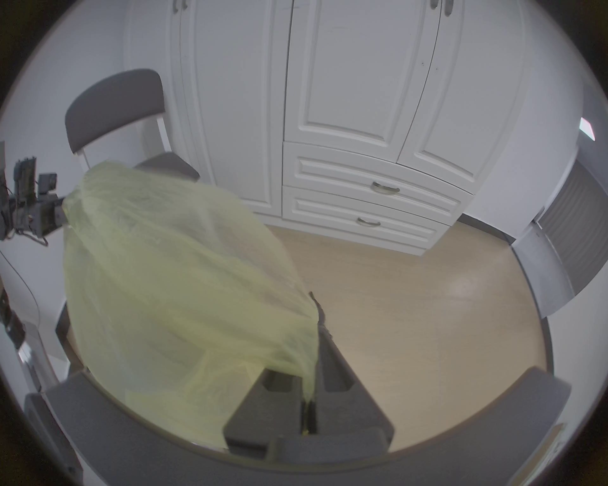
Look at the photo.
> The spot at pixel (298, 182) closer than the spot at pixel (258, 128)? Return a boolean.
False
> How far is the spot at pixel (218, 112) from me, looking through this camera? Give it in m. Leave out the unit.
0.448
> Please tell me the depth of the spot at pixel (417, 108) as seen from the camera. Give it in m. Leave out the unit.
0.341
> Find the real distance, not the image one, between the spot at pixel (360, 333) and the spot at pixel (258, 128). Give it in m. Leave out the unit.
0.825
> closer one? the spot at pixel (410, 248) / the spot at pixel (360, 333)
spot at pixel (360, 333)
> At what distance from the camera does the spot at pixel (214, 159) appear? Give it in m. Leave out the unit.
0.602
